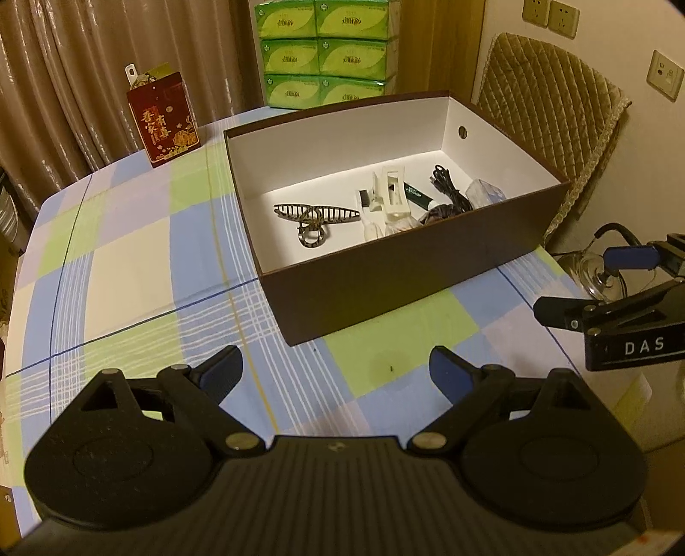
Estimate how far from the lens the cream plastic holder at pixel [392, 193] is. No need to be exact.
Roughly 0.39 meters
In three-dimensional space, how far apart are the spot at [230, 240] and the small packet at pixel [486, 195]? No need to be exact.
Roughly 0.33 meters
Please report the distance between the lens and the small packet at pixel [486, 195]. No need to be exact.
Roughly 0.36 meters
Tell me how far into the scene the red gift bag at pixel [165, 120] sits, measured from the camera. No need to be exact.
Roughly 0.46 meters
